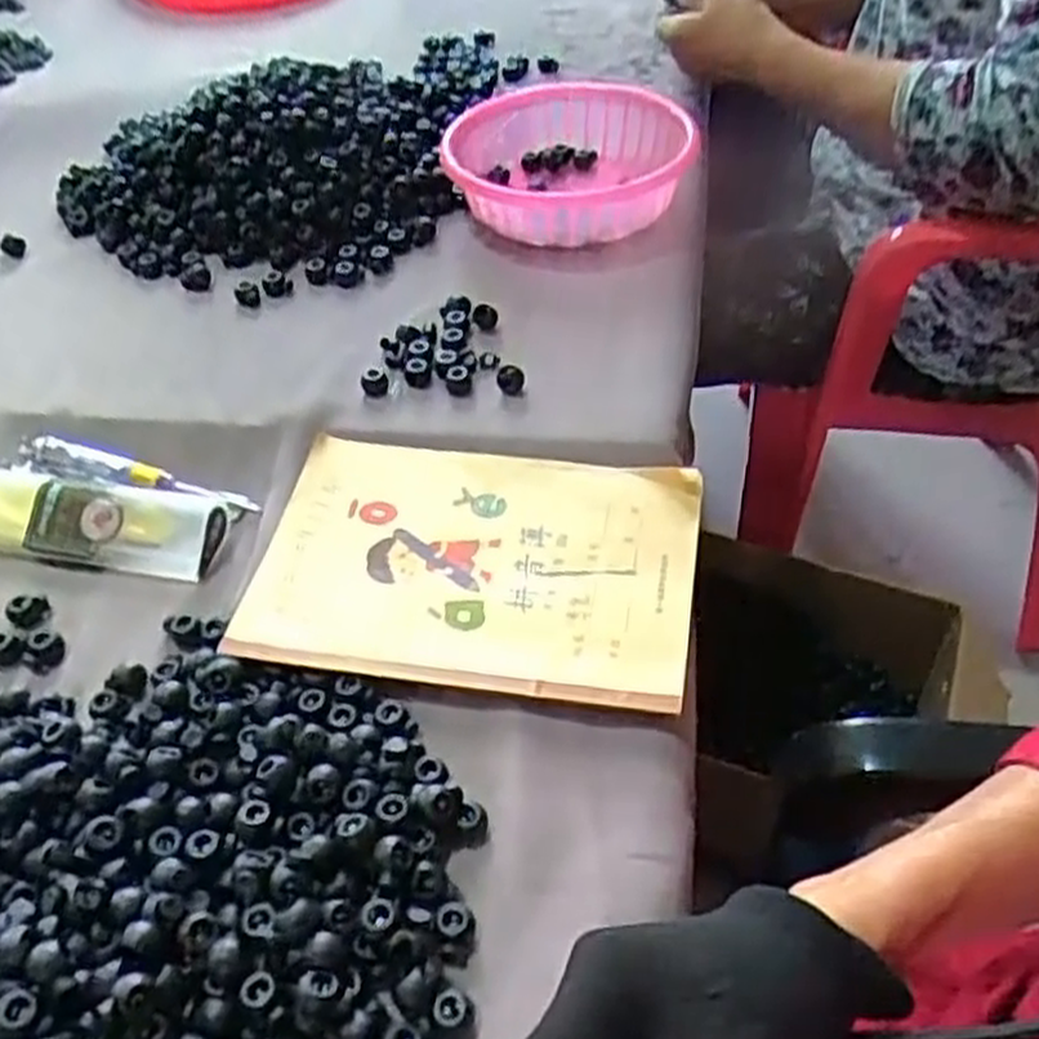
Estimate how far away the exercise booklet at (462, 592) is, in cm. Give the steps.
Endpoints: (263, 553), (693, 605)
True size ≈ 20.5 cm
Size in pixels = √((693 - 263)² + (605 - 553)²) = 433 px
Focal length ≈ 1000 px
Depth = focal length × true size / size in pixels = 1000 × 20.5 / 433 = 47.3 cm
